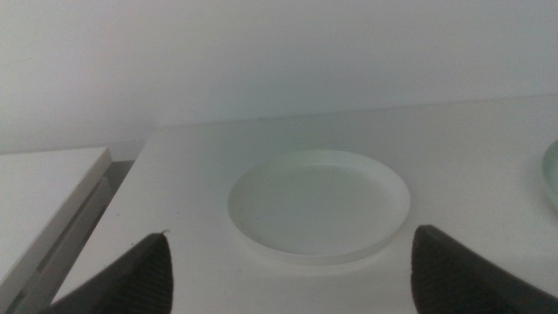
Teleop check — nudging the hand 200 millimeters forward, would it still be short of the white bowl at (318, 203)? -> Yes.
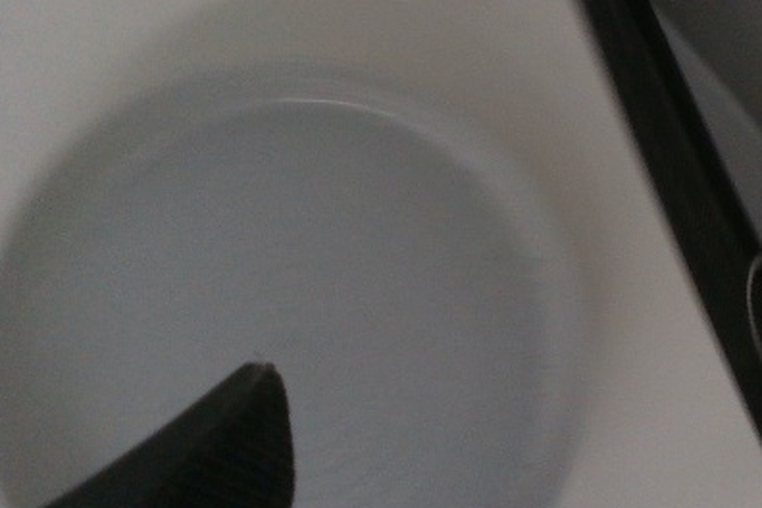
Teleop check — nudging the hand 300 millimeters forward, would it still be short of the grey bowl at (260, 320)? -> No.
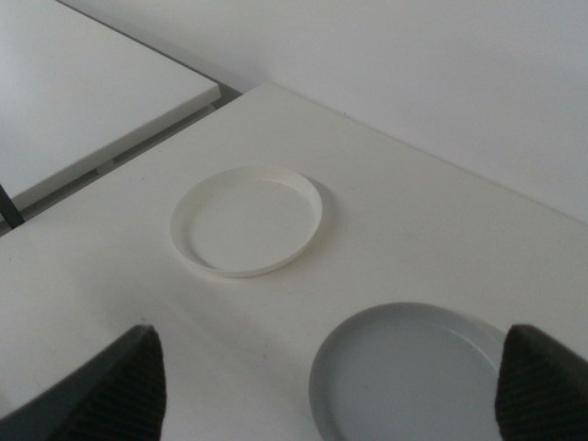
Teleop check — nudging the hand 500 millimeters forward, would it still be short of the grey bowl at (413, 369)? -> No.
